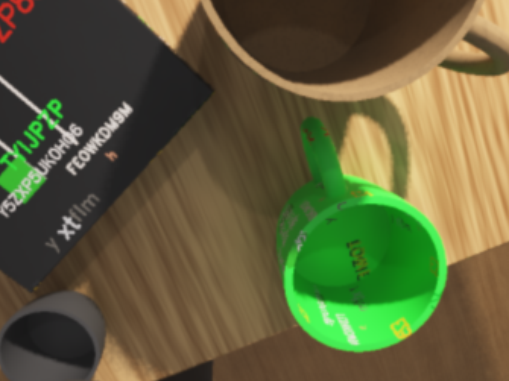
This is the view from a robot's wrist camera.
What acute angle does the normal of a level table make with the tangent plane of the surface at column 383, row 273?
4 degrees
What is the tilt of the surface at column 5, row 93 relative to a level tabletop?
0 degrees
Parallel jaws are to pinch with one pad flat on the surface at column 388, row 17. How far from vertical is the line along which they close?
83 degrees
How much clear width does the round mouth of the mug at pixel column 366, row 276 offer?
70 mm
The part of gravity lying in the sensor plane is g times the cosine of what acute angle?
78 degrees
